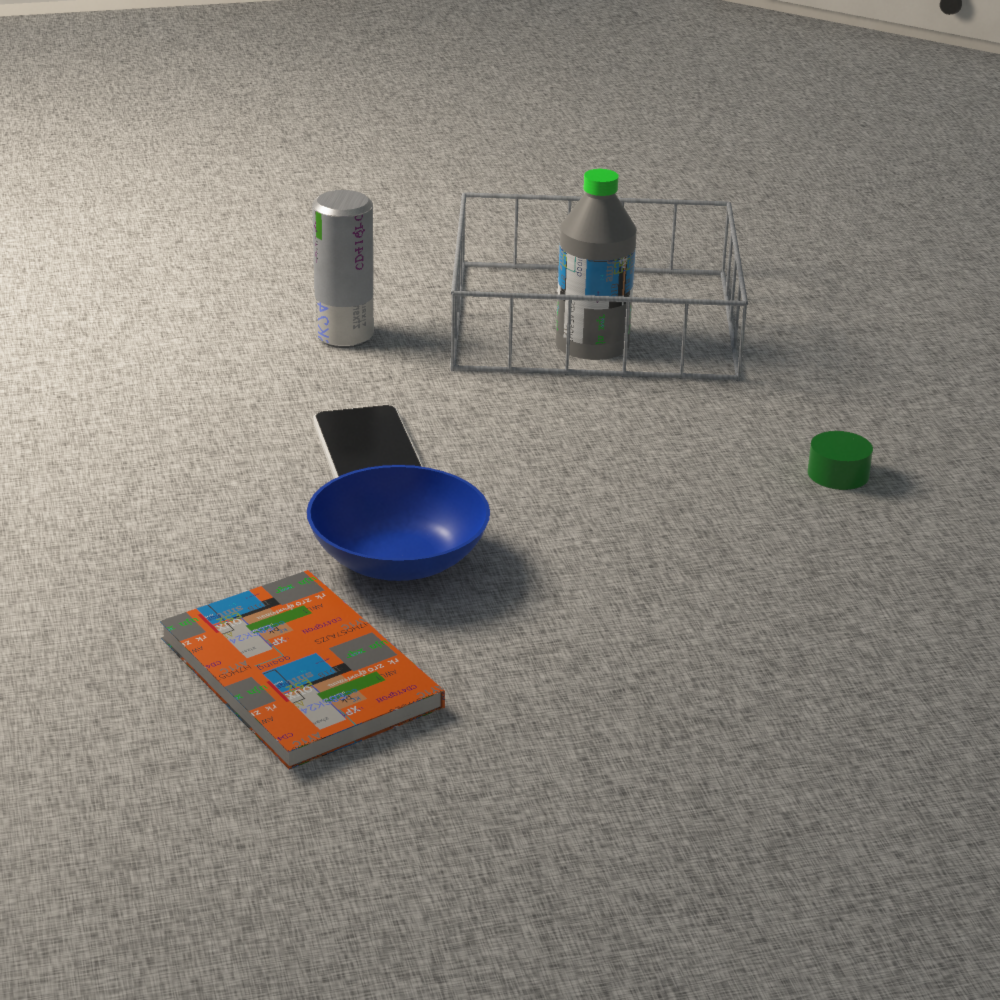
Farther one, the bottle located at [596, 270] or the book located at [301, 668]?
the bottle
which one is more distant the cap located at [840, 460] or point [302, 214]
point [302, 214]
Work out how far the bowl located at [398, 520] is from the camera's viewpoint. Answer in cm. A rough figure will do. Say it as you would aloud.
one hundred sixty-three centimetres
